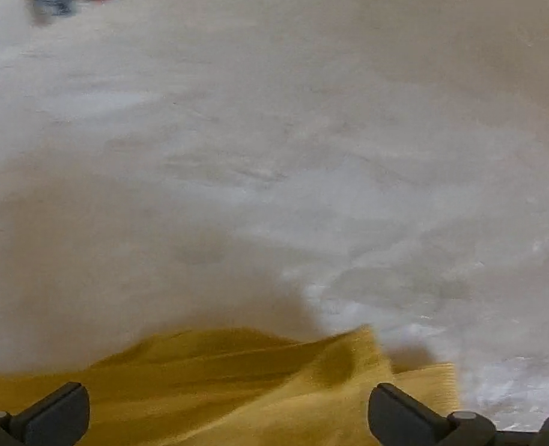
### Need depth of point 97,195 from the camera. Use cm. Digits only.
27.0

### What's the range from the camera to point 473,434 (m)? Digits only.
0.077

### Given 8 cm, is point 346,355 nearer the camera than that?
No

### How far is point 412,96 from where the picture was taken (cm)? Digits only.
36.8

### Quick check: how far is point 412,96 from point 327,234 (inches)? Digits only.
8.0

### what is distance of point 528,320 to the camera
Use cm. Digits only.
18.1

